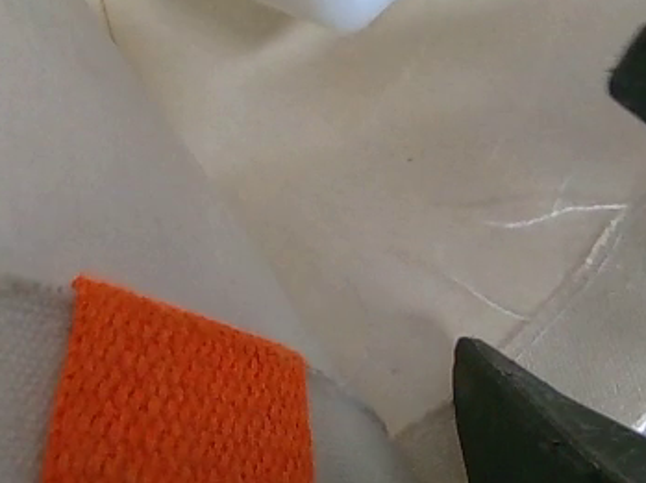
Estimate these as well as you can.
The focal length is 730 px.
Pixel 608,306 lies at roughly 14.0 cm from the camera.
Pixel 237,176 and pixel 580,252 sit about 8.4 cm from each other.
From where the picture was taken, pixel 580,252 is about 14.6 cm away.
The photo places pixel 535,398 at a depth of 10.5 cm.
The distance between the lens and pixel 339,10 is 13.5 cm.
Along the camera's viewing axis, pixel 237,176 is 18.4 cm out.
